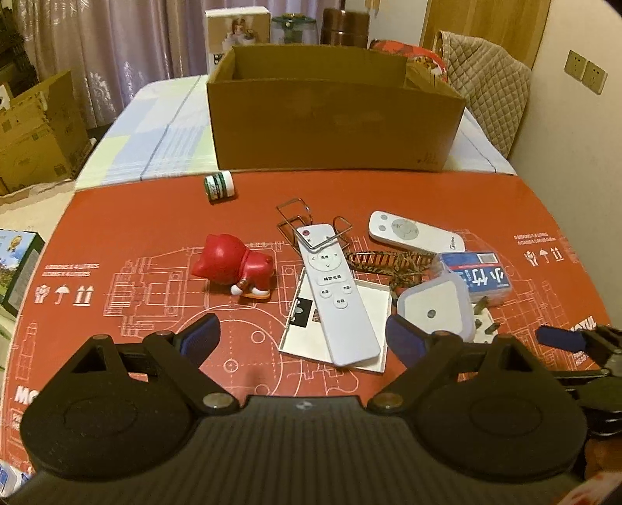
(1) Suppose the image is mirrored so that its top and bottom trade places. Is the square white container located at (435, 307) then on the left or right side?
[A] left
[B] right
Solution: B
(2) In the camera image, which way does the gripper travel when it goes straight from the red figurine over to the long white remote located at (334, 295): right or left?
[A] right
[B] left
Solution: A
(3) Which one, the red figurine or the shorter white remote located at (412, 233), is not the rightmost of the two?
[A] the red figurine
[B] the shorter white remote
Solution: A
